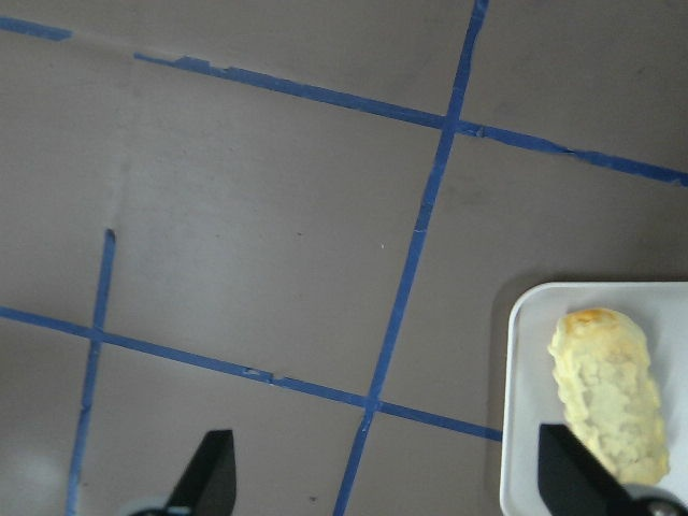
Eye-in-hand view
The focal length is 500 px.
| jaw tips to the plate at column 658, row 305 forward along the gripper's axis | 229 mm. |
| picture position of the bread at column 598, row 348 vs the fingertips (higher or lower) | Higher. |
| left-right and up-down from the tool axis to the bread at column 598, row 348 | 169 mm right; 30 mm down. |
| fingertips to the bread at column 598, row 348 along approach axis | 198 mm. |
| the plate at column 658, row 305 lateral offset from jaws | 230 mm right. |
